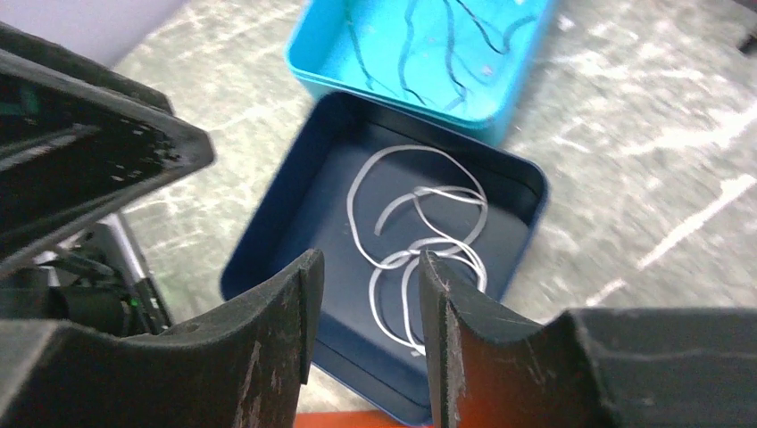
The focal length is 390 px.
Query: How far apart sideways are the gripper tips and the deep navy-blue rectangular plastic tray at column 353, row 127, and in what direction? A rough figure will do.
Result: Left by 2 centimetres
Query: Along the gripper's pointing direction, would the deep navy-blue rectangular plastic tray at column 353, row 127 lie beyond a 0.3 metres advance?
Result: No
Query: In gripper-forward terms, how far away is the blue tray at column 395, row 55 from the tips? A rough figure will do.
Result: 26 centimetres
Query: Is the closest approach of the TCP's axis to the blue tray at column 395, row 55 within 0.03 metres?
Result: No
